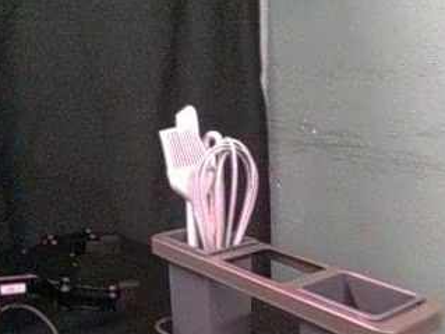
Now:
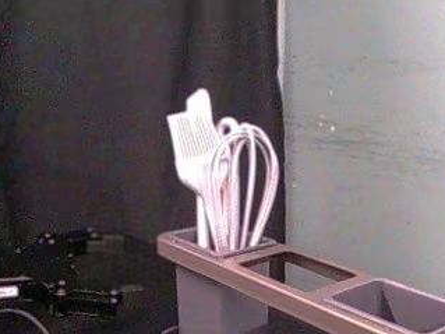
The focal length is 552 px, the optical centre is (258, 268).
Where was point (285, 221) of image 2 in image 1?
[270, 220]
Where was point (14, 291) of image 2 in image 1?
[22, 288]
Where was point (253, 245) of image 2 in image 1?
[236, 243]
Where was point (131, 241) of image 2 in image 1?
[127, 241]
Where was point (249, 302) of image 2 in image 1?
[234, 294]
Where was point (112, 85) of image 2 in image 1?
[104, 93]
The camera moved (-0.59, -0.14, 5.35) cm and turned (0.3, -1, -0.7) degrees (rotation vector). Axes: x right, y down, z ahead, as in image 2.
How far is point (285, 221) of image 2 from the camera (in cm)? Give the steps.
Match in image 1: (270, 220)
Lens distortion: small
With the camera's turn undone = (270, 220) rotated by (-0.3, 1, 0.7) degrees = (280, 223)
Parallax in x = 280 − 285 = -5 px, too small to triangulate
Depth by eye ≈ 106.5 cm
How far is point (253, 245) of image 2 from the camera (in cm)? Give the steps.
Match in image 1: (236, 243)
Lens distortion: small
With the camera's turn undone = (236, 243) rotated by (-0.3, 1, 0.7) degrees = (246, 246)
Parallax in x = 246 − 253 = -7 px, too small to triangulate
Depth by eye ≈ 37.5 cm
